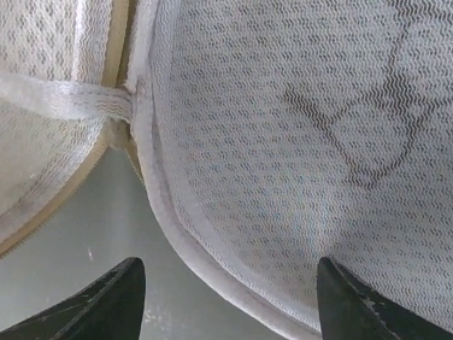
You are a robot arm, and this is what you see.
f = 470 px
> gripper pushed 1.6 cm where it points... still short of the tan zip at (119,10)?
Yes.
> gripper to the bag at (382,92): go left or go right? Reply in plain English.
Relative to the end effector, the bag falls on the right.
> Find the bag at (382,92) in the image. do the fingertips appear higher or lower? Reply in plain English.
In the image, the fingertips appear lower than the bag at (382,92).
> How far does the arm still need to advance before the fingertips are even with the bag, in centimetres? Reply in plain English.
The bag lies ahead of the gripper tips, along the gripper axis, by 2.7 cm.
